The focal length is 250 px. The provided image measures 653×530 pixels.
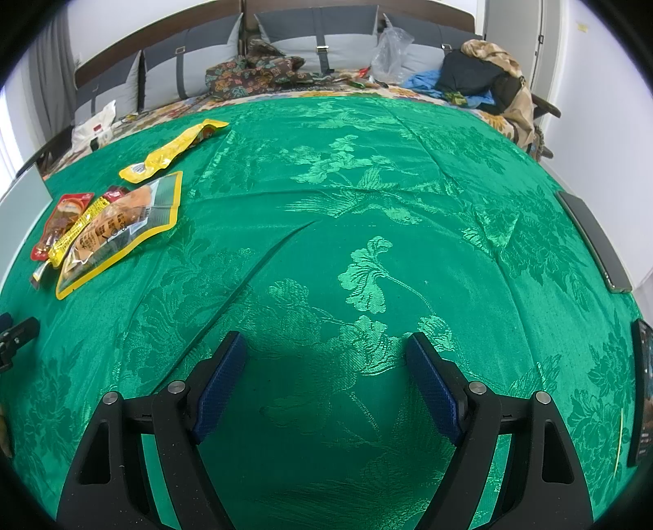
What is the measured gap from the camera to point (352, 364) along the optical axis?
0.116 metres

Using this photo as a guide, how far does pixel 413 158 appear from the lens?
0.244m

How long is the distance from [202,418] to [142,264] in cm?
14.8

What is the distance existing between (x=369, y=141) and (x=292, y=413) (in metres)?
0.282

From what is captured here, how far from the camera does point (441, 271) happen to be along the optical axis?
5.87 inches

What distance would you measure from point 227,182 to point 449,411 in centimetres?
23.9

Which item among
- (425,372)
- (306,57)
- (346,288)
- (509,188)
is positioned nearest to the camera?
(425,372)

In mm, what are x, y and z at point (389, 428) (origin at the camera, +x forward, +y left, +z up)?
(95, -30, -72)

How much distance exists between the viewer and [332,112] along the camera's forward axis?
13.55 inches

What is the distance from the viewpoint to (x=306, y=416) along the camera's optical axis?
100 millimetres

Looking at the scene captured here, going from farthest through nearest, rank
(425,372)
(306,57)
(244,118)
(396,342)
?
(306,57) → (244,118) → (396,342) → (425,372)

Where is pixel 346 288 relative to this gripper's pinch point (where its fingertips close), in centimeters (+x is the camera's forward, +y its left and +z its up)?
(1.4, -1.2, 2.6)

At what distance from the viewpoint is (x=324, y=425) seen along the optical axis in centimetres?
9.8

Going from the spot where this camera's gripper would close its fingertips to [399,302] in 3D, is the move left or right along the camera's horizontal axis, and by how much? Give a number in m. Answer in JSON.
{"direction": "right", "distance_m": 0.042}

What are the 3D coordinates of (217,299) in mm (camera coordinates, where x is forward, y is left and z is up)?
(139, 62, -18)

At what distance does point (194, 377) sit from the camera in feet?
0.246

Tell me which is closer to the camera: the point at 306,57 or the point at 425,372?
the point at 425,372

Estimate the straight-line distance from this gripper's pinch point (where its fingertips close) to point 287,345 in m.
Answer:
0.020

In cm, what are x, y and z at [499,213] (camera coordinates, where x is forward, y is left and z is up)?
(18.8, -16.3, 5.2)

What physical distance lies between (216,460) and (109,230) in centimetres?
18.6

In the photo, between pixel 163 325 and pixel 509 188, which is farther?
pixel 509 188

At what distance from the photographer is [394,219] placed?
7.01 inches

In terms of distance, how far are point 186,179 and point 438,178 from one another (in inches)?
10.13

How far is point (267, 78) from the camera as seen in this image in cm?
71.6

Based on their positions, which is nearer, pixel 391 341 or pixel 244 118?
pixel 391 341

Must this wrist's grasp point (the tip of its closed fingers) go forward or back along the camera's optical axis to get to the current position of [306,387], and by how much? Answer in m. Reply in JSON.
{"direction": "back", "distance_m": 0.020}

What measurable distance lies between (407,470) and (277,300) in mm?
112
